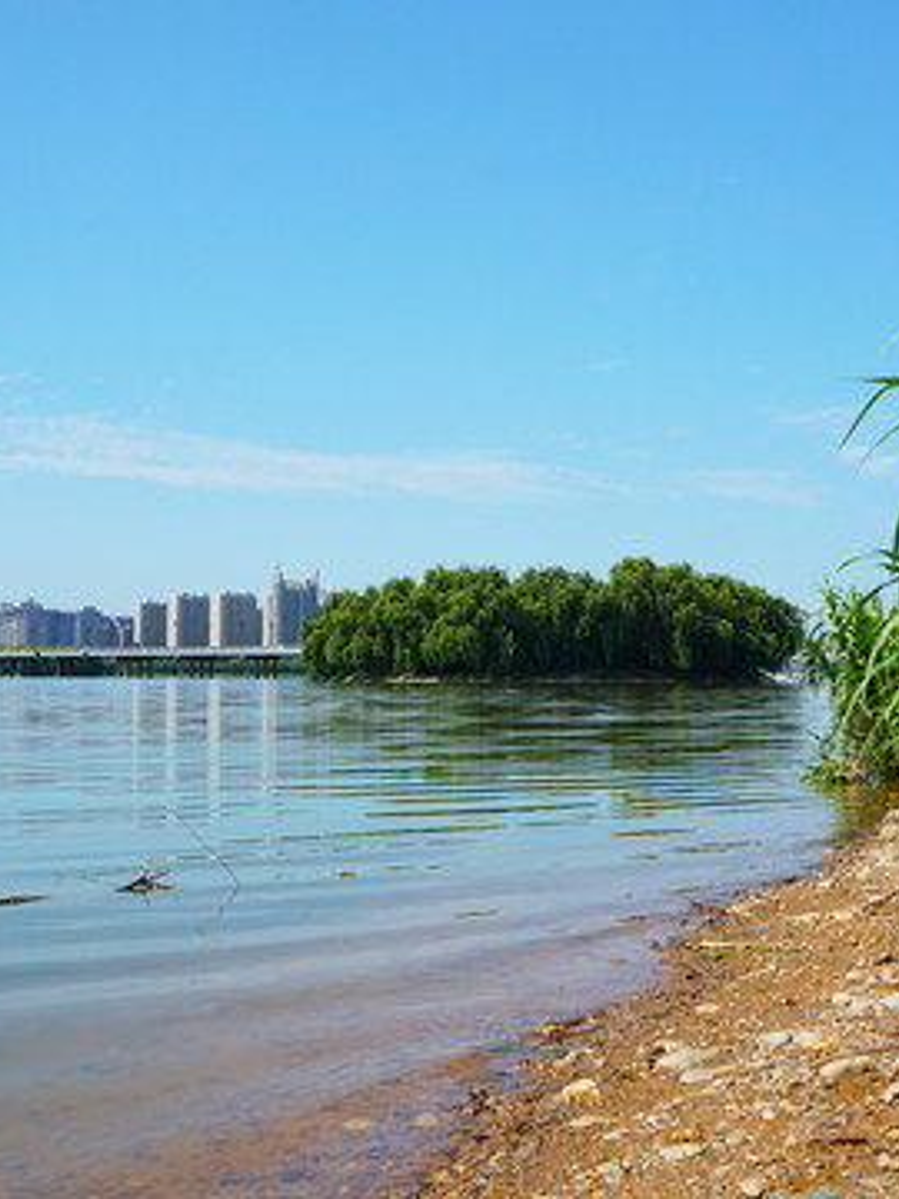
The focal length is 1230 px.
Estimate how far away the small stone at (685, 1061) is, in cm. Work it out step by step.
Endpoints: (657, 1068), (714, 1050)
True size: about 26.3 cm
Size in the image = sqrt((714 - 657)^2 + (1068 - 1050)^2) = 60 px
Distance from the camera = focal length * true size / size in the image = 1230 * 26.3 / 60 = 539.1 cm
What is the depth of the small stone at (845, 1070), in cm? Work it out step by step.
Endpoints: (818, 1078), (873, 1060)
True size: about 21.3 cm
Size in the image = sqrt((873 - 818)^2 + (1078 - 1060)^2) = 58 px
Distance from the camera = focal length * true size / size in the image = 1230 * 21.3 / 58 = 451.7 cm
